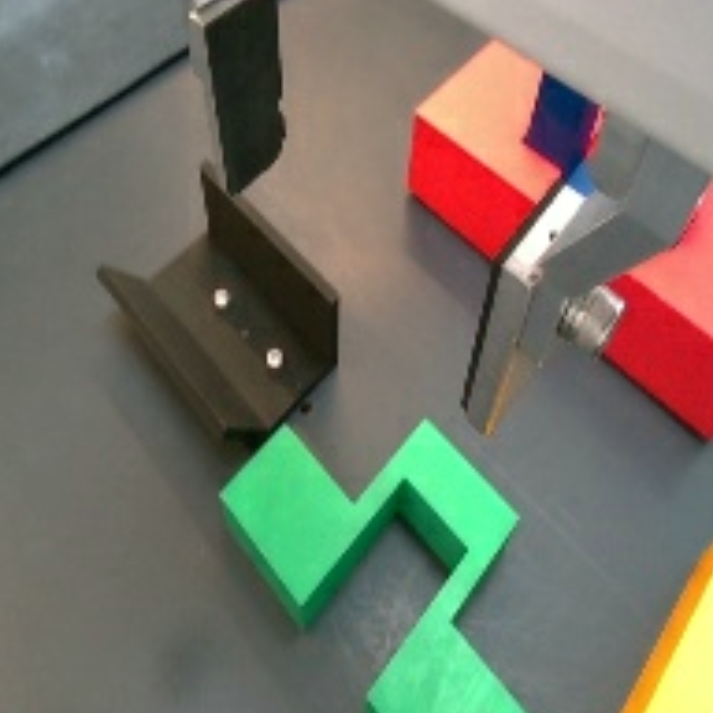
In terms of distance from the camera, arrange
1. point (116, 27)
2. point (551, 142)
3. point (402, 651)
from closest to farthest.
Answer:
point (402, 651) < point (551, 142) < point (116, 27)

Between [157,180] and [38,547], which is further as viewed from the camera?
[157,180]

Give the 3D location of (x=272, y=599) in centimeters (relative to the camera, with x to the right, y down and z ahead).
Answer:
(-4.3, 9.4, 29.2)

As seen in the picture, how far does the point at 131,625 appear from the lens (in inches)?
11.10

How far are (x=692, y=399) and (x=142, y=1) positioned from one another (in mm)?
463

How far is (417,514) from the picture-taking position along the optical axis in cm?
30.2

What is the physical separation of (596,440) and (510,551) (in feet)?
0.258

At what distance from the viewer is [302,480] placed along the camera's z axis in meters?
0.290

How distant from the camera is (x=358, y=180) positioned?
0.438 m

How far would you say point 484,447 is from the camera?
0.338 meters

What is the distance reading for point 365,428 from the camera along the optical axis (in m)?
0.340

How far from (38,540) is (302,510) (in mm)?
146

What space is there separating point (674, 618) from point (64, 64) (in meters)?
0.497

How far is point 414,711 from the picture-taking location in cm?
24.3

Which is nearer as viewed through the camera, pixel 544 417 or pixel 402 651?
pixel 402 651

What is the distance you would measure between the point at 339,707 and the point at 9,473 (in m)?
0.209

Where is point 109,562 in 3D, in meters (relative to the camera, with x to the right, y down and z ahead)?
(-0.130, 0.082, 0.296)

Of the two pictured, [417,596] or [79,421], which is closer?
[417,596]

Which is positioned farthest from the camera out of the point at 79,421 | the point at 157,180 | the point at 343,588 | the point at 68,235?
the point at 157,180

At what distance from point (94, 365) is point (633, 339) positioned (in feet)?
1.068

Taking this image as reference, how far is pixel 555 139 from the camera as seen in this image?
1.183ft

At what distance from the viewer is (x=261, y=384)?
343mm

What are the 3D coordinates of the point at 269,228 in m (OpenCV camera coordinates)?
(-0.052, -0.056, 0.342)
